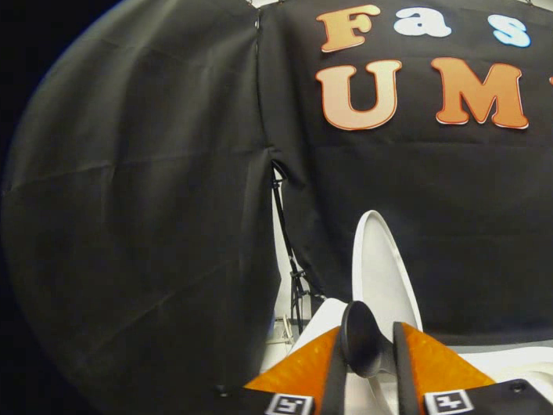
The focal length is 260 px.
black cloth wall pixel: (489, 232)
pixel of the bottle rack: No bottle rack visible.
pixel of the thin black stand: (285, 228)
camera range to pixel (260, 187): 1.08 m.
